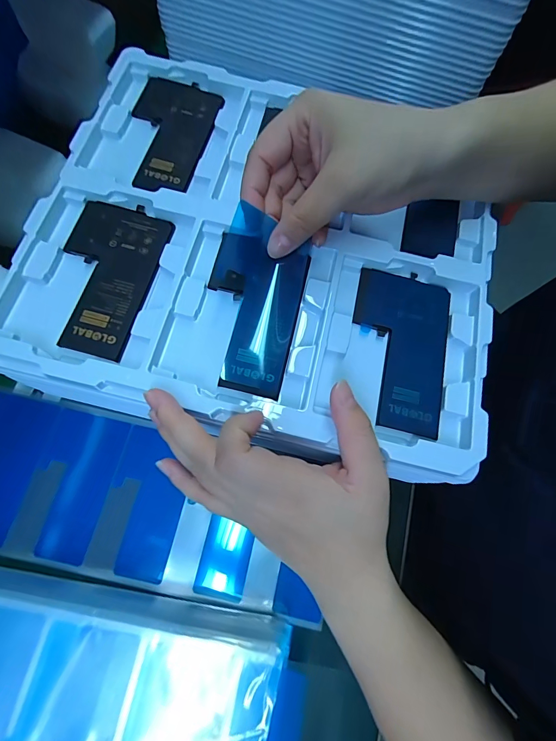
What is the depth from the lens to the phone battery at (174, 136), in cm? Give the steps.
Edges: (176, 81), (176, 191)
Physical size across the view ≈ 8.7 cm
Size in pixels = 191 − 81 = 110 px
Focal length ≈ 350 px
Distance from the camera = focal length × physical size / size in pixels = 350 × 8.7 / 110 = 27.7 cm
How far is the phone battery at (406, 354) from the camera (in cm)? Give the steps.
Edges: (404, 277), (391, 429)
Physical size across the view ≈ 10.3 cm
Size in pixels = √((404 − 391)² + (429 − 277)²) = 153 px
Distance from the camera = focal length × physical size / size in pixels = 350 × 10.3 / 153 = 23.6 cm
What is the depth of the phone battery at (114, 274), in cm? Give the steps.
Edges: (131, 209), (73, 350)
Physical size across the view ≈ 10.4 cm
Size in pixels = √((131 − 73)² + (350 − 209)²) = 152 px
Distance from the camera = focal length × physical size / size in pixels = 350 × 10.4 / 152 = 23.9 cm
